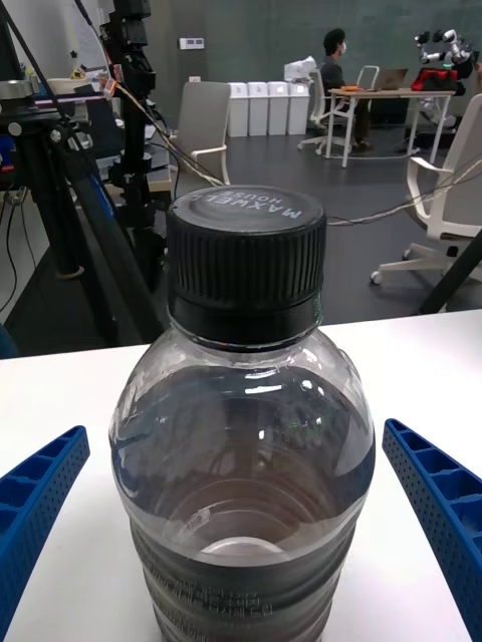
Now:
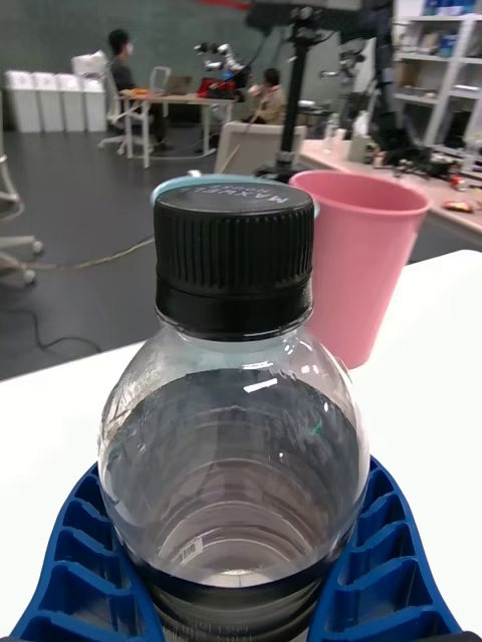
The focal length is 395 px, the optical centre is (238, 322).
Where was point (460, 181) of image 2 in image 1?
out of view
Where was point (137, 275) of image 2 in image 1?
[329, 271]
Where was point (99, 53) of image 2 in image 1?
[310, 58]
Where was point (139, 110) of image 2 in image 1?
[345, 108]
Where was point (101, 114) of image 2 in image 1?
[304, 118]
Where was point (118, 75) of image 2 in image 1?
[329, 75]
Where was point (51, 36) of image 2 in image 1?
[269, 47]
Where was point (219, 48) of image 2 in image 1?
[444, 35]
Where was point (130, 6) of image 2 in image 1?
[348, 7]
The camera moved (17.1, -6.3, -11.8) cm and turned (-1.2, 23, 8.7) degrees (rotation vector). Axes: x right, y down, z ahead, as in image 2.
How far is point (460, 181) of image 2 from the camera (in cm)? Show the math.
Same point in image 1: out of view, so can't triangulate
Estimated depth ≈ 189.9 cm
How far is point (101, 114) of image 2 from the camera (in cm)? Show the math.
Same point in image 1: (304, 118)
Lens distortion: small
Corrected for the turn = (304, 118) rotated by (1.2, -23, -8.7) degrees = (109, 105)
Parallax in y = 105 − 114 = -9 px, too small to triangulate
Estimated depth ≈ 581.7 cm
